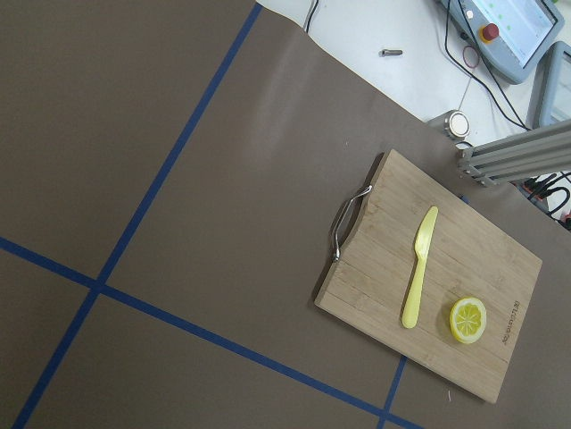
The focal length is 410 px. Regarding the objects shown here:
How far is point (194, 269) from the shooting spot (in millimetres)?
478

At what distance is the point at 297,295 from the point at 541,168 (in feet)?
1.188

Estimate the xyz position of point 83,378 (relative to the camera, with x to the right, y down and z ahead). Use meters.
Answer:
(-0.209, 0.166, 0.427)

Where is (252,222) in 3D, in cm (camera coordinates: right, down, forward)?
(-4.0, 0.6, 50.7)

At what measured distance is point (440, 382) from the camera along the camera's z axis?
59.0 cm

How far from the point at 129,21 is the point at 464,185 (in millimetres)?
510

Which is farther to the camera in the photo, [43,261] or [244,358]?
[244,358]

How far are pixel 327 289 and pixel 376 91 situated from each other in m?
0.287

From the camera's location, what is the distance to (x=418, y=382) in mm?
577

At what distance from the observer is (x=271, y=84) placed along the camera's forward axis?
532 millimetres

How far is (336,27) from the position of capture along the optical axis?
698 mm

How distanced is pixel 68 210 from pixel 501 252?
60.0 centimetres

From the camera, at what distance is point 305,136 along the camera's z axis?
54.4cm

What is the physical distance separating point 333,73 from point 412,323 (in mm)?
356

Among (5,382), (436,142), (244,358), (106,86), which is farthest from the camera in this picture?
(436,142)

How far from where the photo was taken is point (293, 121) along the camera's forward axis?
0.538 metres

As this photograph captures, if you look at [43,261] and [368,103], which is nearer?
[43,261]

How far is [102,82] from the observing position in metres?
0.457

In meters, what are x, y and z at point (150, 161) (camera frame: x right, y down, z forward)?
(-0.153, -0.063, 0.469)

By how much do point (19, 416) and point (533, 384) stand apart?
2.310ft

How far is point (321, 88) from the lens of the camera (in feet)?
1.830

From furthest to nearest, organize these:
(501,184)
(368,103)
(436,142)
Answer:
(501,184)
(436,142)
(368,103)
